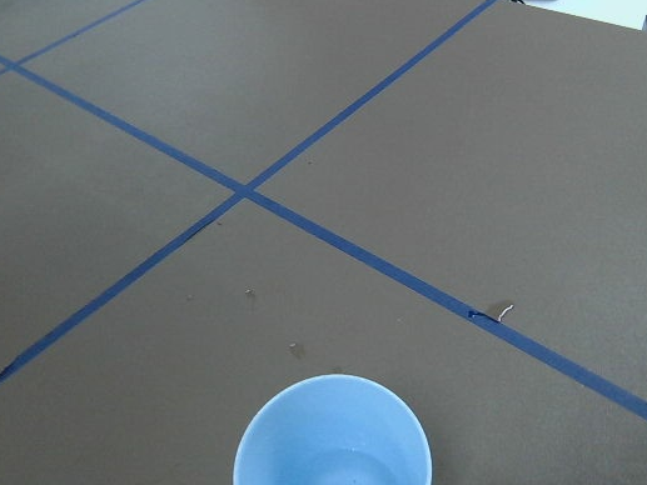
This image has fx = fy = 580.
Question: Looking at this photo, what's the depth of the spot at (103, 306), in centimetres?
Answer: approx. 40.1 cm

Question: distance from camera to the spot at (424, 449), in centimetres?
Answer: approx. 22.6 cm

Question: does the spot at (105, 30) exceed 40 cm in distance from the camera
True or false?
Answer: true

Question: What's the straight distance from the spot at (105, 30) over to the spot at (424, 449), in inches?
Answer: approx. 26.1 in

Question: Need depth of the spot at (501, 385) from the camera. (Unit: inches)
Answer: approx. 12.9 in

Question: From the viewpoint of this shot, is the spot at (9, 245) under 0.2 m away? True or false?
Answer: false

